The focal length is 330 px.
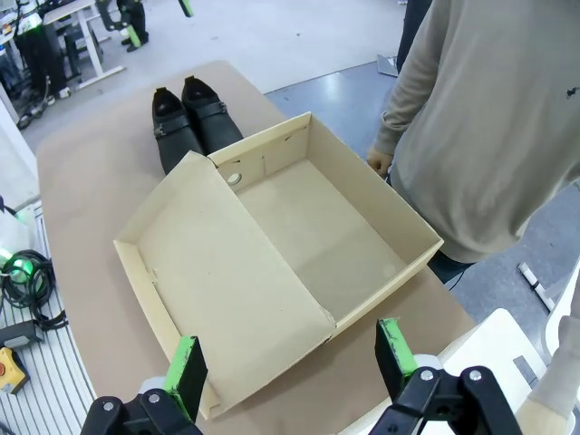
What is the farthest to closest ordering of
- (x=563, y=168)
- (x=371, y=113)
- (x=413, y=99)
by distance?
(x=371, y=113)
(x=413, y=99)
(x=563, y=168)

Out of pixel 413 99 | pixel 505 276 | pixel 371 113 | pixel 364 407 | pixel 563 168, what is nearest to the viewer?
pixel 563 168

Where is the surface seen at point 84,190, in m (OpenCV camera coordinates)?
(-0.457, -0.084, 0.657)

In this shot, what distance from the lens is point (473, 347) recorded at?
326mm

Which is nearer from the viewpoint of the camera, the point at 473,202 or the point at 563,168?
the point at 563,168

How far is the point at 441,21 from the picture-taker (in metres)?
0.39

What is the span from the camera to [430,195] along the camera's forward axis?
53.1 centimetres

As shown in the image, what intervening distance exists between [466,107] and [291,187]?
0.33m

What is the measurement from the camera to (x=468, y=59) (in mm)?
350

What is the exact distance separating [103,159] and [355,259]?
0.62m

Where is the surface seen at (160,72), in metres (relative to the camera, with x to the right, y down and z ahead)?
(-0.919, -1.151, 2.145)

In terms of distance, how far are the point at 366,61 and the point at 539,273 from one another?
1.73 meters

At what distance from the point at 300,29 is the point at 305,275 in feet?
8.07

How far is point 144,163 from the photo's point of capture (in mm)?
675

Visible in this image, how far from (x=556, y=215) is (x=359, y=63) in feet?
5.21

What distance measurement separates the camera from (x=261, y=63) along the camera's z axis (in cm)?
208.7

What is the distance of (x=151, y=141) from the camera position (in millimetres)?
707

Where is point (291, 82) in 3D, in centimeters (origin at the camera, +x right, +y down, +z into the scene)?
(3.9, -91.4, 195.4)

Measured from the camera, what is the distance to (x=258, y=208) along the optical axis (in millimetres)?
581

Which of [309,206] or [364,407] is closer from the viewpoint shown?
[364,407]

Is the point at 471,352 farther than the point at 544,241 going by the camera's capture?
No

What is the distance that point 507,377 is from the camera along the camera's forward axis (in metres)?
0.35

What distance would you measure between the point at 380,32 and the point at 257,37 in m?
0.98
